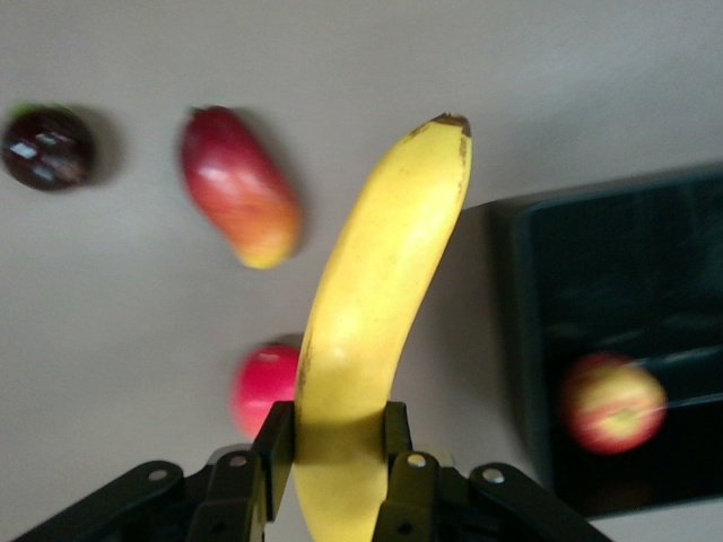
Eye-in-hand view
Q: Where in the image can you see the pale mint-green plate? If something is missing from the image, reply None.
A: None
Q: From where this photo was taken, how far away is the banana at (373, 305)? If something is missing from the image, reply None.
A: 135 millimeters or so.
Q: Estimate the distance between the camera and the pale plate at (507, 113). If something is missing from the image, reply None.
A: None
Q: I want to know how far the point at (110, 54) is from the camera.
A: About 327 millimeters from the camera.
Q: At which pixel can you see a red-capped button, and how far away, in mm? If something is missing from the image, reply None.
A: None
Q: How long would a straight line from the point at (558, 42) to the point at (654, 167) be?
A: Close to 129 millimeters.
